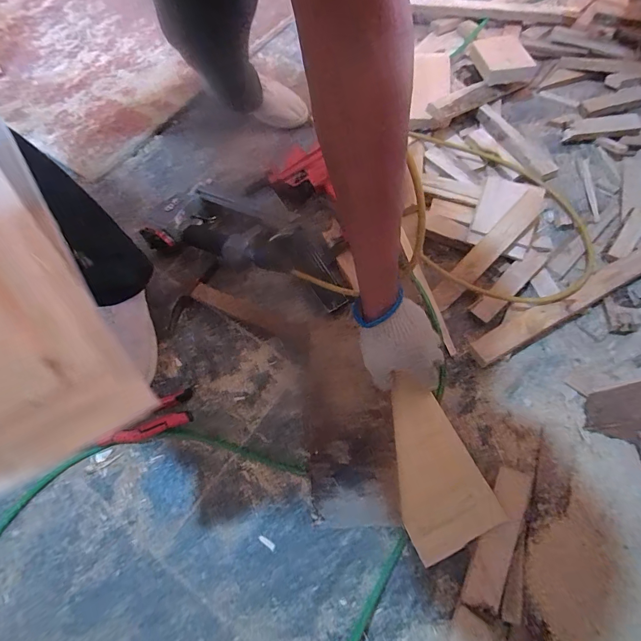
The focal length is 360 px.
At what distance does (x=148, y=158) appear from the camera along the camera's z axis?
75.2 centimetres

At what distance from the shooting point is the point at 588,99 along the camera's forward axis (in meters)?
0.828

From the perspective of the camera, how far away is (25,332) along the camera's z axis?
0.185m

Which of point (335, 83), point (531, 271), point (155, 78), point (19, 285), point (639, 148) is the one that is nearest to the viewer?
point (19, 285)

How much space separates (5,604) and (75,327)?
503mm

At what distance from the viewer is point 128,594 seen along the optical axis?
0.451m

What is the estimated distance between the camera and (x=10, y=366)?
0.187 meters

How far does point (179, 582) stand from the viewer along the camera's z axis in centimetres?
45.5

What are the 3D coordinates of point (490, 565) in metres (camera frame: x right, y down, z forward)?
(0.209, 0.300, 0.444)

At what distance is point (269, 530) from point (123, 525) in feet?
0.644

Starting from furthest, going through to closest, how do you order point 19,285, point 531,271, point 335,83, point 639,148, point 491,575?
point 639,148 > point 531,271 > point 491,575 > point 335,83 > point 19,285

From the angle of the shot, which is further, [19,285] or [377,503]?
[377,503]

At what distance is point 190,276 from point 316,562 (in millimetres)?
476

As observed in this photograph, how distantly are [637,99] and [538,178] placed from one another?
39.6 centimetres

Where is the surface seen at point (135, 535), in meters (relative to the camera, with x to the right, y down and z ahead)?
(-0.244, 0.284, 0.478)

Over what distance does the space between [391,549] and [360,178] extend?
44.6 cm

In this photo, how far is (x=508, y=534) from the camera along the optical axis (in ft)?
1.489

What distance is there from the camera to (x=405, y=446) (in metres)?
0.485

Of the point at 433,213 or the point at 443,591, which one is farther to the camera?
the point at 433,213

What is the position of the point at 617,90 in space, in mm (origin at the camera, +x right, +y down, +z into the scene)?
(662, -513, 808)

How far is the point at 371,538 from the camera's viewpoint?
46.8 centimetres

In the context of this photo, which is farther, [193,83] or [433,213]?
[193,83]

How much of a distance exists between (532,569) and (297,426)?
0.334 meters
